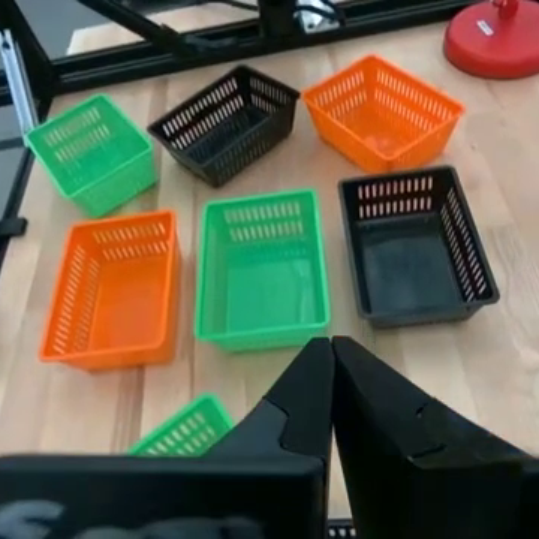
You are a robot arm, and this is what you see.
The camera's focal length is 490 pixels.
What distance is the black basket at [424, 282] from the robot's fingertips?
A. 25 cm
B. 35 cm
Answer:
B.
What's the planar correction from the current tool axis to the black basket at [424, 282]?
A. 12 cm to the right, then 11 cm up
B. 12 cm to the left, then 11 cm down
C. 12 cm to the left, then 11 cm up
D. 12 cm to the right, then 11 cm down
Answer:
D.
